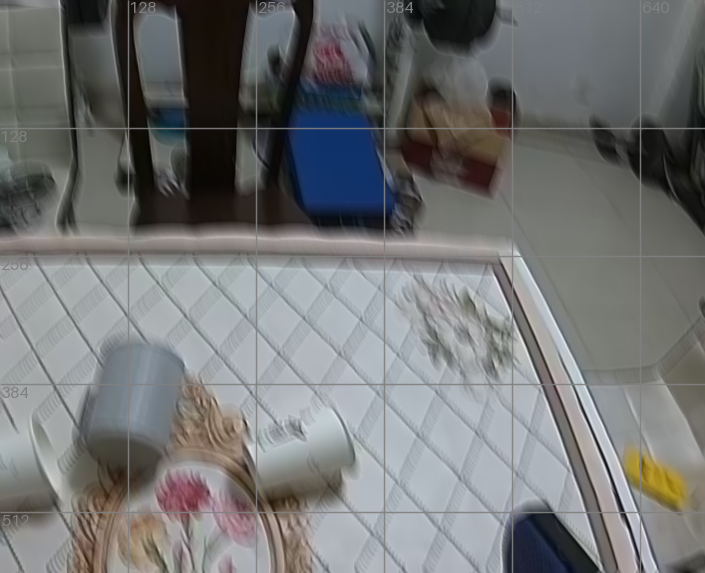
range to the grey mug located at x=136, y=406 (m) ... 0.48
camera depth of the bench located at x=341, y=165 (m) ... 1.83
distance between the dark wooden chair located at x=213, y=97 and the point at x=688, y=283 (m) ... 1.98
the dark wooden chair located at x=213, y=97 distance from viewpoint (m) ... 1.24
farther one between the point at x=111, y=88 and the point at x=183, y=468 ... point at x=111, y=88
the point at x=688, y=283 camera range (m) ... 2.24
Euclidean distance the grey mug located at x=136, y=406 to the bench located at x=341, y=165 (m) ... 1.43
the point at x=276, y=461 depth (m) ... 0.50
